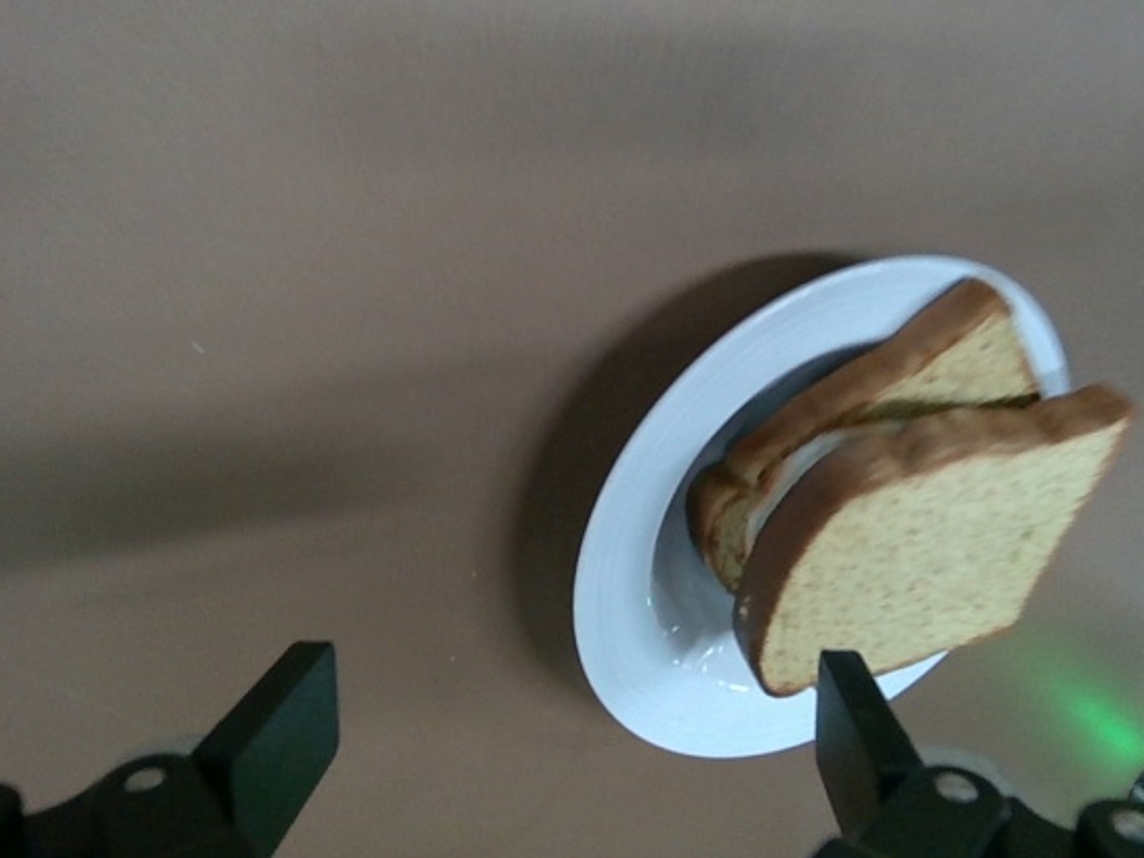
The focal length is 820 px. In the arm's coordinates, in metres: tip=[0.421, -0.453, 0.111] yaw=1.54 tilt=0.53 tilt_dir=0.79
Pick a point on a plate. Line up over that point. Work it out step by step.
Plate: at (661, 659)
Where the gripper would land: (450, 434)
Error right in the image ~ 0.063 m
Error up in the image ~ -0.096 m
Image right, in the arm's axes = (cos(yaw), sin(yaw)) = (cos(1.54), sin(1.54)) = (0.031, 1.000)
Image up, in the arm's axes = (-sin(yaw), cos(yaw)) = (-1.000, 0.031)
Move = error right * image right + error up * image up = 0.063 * (0.031, 1.000) + (-0.096) * (-1.000, 0.031) = (0.098, 0.060) m
Goal = tip + move = (0.421, -0.453) + (0.098, 0.060) = (0.519, -0.393) m
Distance to move = sqrt(0.098**2 + 0.060**2) = 0.115 m
Lined up to begin with (within 0.02 m)? 0.115 >= 0.02, so no
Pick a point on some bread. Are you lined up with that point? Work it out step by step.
Bread: at (913, 539)
Where the gripper would land: (450, 434)
Error right in the image ~ 0.132 m
Error up in the image ~ -0.034 m
Image right, in the arm's axes = (cos(yaw), sin(yaw)) = (cos(1.54), sin(1.54)) = (0.031, 1.000)
Image up, in the arm's axes = (-sin(yaw), cos(yaw)) = (-1.000, 0.031)
Move = error right * image right + error up * image up = 0.132 * (0.031, 1.000) + (-0.034) * (-1.000, 0.031) = (0.038, 0.131) m
Goal = tip + move = (0.421, -0.453) + (0.038, 0.131) = (0.459, -0.322) m
Distance to move = sqrt(0.038**2 + 0.131**2) = 0.136 m
Lined up (within 0.02 m)? 0.136 >= 0.02, so no
